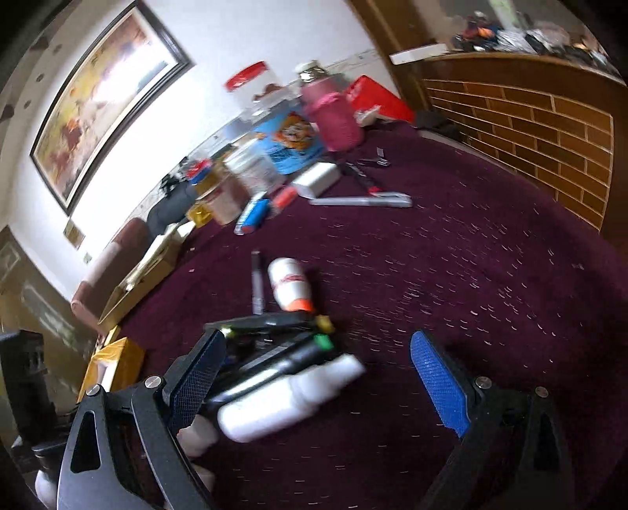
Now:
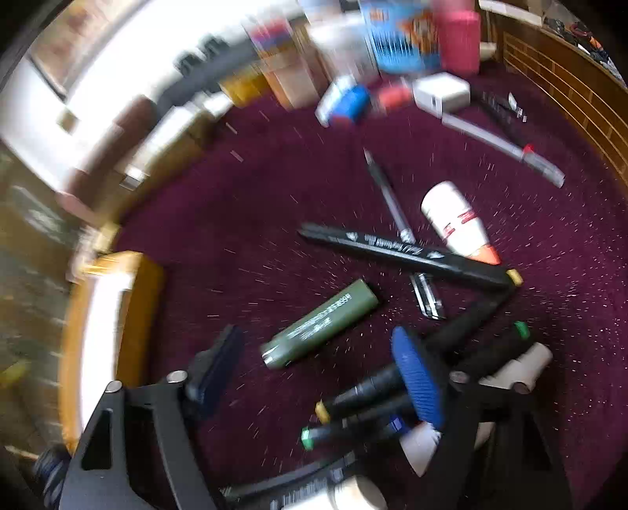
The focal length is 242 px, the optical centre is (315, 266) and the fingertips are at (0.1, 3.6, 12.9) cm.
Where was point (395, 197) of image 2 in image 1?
[261, 276]
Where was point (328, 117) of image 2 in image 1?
[241, 228]
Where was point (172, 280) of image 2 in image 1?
[148, 359]
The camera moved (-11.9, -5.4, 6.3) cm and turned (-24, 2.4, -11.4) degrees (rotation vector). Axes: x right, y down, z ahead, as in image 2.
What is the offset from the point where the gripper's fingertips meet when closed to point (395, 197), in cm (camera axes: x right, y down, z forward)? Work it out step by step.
Same point in image 1: (261, 276)
Lens distortion: small
Corrected for the turn = (261, 276) rotated by (24, -2.4, 11.4) degrees = (255, 157)
Disparity in x = 255 - 395 = -140 px
Pixels from centre = 255 - 315 = -60 px
Depth = (focal length · move right - pixels from centre · move ahead) / disparity = (242 · (-11.9) - (-60) · 6.3) / (-140) = (-2879.8 - (-378)) / (-140) = -2501.8 / (-140) = 17.9 cm
Right of the camera ≈ 6.3 cm
Down from the camera ≈ -5.5 cm
From the fingertips = (right, down, depth) - fingertips = (6.3, -5.5, 17.9) - (0.1, 3.6, 12.9) = (6.2, -9.1, 5.0) cm
Would the fingertips close on that exact spot? no
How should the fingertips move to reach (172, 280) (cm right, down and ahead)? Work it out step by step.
Same point in image 1: (148, 359)
Lens distortion: too large to triangulate
Depth ≈ 22.9 cm
Right of the camera ≈ -15.4 cm
Down from the camera ≈ 1.6 cm
From the fingertips = (right, down, depth) - fingertips = (-15.4, 1.6, 22.9) - (0.1, 3.6, 12.9) = (-15.5, -2.0, 10.0) cm
Would the fingertips close on that exact spot? no
